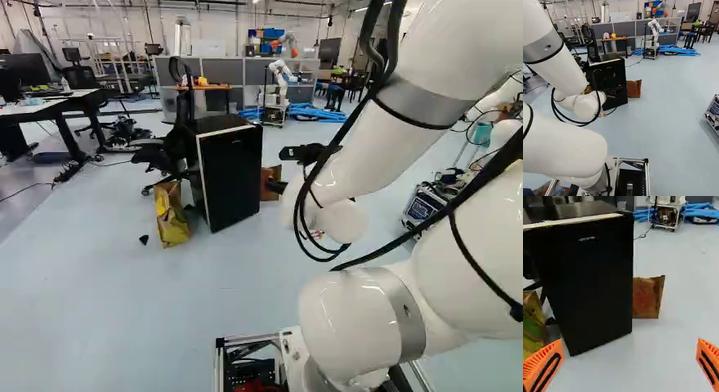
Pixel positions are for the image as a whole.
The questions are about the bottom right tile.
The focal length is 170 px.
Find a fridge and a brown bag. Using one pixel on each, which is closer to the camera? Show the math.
Fridge: pixel (583, 285), depth ≈ 82.8 cm
Brown bag: pixel (648, 296), depth ≈ 129.1 cm
Depths: 82.8 < 129.1
Closer to the camera: fridge
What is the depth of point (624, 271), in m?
0.899
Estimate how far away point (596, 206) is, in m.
0.882
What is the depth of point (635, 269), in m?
1.990
